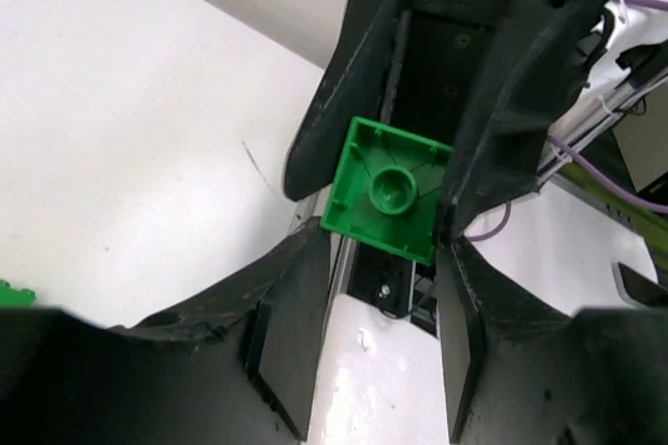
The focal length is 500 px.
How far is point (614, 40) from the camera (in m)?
0.389
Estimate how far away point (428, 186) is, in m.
0.143
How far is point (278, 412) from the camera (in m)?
0.086
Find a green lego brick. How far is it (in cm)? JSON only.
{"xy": [386, 186], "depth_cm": 14.5}
